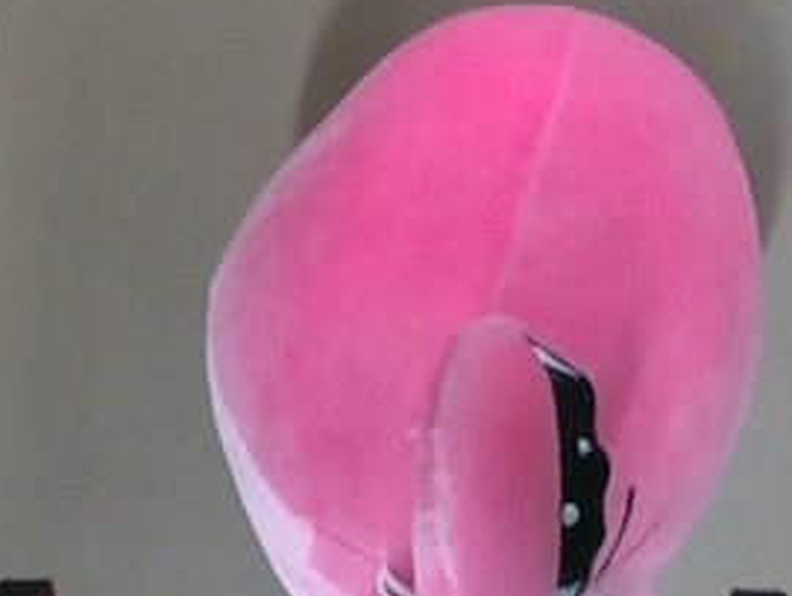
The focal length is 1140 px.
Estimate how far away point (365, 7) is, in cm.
35.5
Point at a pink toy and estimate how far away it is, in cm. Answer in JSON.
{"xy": [485, 306], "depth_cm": 23.6}
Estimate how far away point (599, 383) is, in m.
0.233
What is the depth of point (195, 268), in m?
0.399
